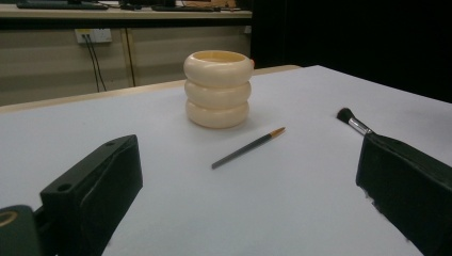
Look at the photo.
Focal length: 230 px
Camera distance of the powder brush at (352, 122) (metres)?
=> 0.375
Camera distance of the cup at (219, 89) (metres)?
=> 0.319
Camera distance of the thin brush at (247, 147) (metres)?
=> 0.307
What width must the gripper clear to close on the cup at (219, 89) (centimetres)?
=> 9.8
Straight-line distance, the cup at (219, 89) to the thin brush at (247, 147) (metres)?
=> 0.089
